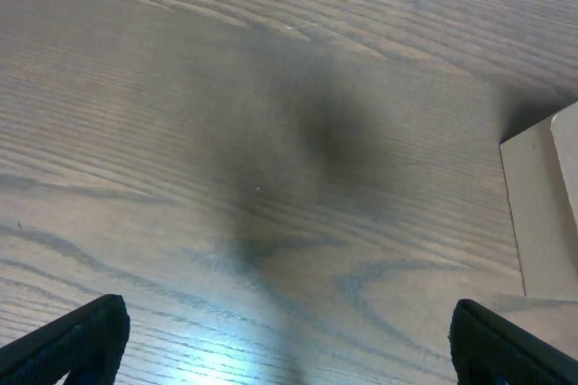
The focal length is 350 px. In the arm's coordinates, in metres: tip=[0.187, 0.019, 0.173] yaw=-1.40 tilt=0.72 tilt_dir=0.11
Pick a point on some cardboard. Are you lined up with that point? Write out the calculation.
Cardboard: pixel (565, 156)
Where the gripper would land if lowered straight down: (272, 295)
Gap right in the image ≈ 0.201 m
Gap up in the image ≈ 0.094 m
Image right, in the arm's axes = (cos(yaw), sin(yaw)) = (cos(-1.40), sin(-1.40)) = (0.170, -0.985)
Image up, in the arm's axes = (-sin(yaw), cos(yaw)) = (0.985, 0.170)
Move = gap right · image right + gap up · image up = 0.201 · (0.170, -0.985) + 0.094 · (0.985, 0.170) = (0.127, -0.182) m
Goal = tip + move = (0.187, 0.019) + (0.127, -0.182) = (0.314, -0.163) m
Distance to move = √(0.127² + (-0.182)²) = 0.222 m
Lined up (within 0.02 m)? 0.222 ≥ 0.02, so no
